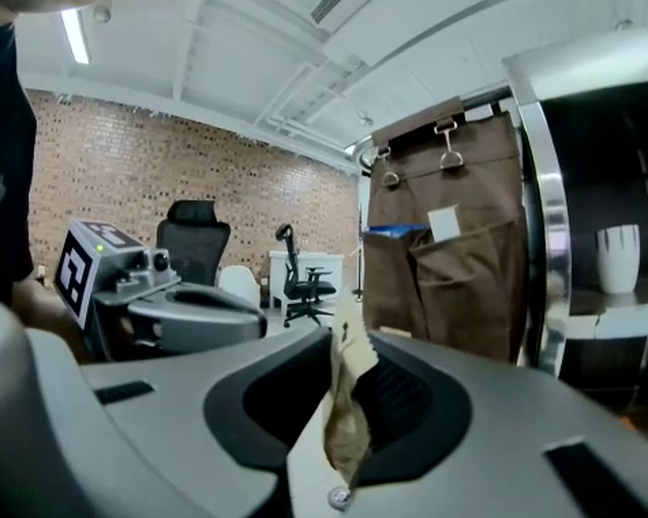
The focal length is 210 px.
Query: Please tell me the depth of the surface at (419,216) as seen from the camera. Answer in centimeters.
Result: 28.0 centimeters.
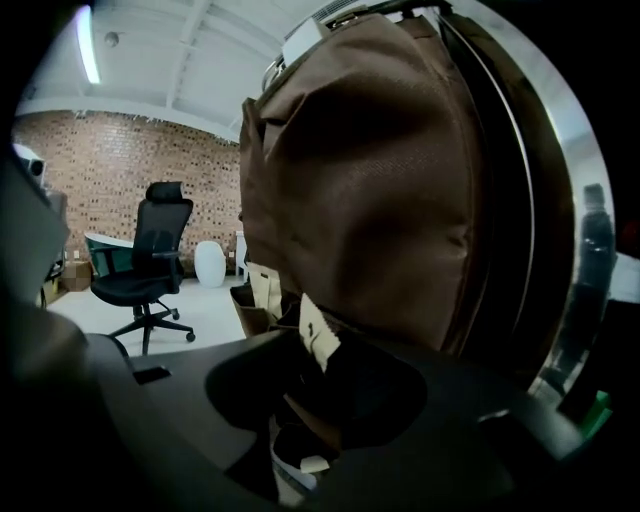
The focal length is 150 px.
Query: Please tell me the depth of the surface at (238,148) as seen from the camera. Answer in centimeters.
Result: 215.8 centimeters.
